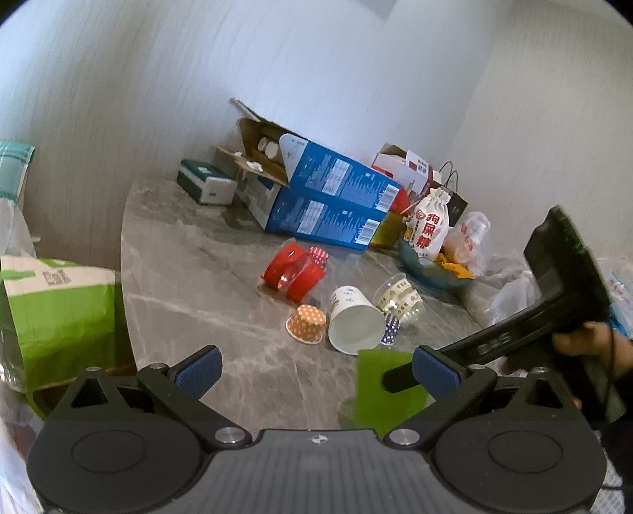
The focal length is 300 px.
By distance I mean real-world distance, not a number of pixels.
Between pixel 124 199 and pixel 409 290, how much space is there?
26.55 inches

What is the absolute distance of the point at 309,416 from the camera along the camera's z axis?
0.255 m

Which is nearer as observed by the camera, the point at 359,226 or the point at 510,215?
the point at 359,226

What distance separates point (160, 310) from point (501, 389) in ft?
1.009

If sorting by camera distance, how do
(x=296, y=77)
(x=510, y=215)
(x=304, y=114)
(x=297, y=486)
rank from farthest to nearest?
(x=510, y=215), (x=304, y=114), (x=296, y=77), (x=297, y=486)

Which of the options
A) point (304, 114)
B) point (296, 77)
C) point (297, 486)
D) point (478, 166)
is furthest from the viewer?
point (478, 166)

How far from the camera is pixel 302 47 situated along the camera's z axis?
0.597 meters

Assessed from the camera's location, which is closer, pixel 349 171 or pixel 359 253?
pixel 349 171

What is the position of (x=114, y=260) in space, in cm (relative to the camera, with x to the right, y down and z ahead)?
(-54.7, -5.0, 66.5)

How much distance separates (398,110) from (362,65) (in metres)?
0.233

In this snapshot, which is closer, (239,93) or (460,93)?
(239,93)

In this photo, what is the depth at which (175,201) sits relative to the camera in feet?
1.767

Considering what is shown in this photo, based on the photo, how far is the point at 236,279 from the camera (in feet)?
1.313

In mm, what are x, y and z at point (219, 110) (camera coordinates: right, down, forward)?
(-236, -410, 607)

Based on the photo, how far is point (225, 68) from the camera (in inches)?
21.44

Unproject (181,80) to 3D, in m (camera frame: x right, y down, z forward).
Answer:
(-0.309, -0.454, 0.510)

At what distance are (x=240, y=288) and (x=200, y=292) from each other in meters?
0.060

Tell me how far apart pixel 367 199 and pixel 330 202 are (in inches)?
4.12

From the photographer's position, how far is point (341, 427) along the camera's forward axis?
256 millimetres

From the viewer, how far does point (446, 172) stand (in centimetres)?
110.7

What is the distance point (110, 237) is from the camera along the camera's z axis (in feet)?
2.055

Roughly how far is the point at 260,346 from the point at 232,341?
0.031 metres

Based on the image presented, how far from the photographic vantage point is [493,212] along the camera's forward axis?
99.9cm
